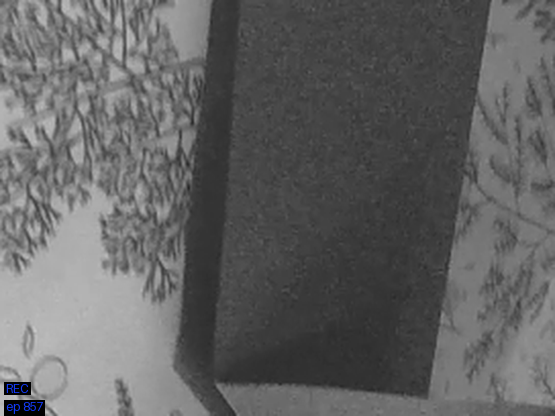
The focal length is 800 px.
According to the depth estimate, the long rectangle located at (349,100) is eighteen centimetres from the camera.
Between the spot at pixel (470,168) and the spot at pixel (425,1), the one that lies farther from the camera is the spot at pixel (470,168).
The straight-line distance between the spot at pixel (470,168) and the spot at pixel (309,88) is eight centimetres.
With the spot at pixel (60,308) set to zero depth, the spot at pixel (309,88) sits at four centimetres.
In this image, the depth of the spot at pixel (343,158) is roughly eighteen centimetres.
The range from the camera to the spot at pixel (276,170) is sixteen centimetres.
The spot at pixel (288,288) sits seventeen centimetres from the camera.
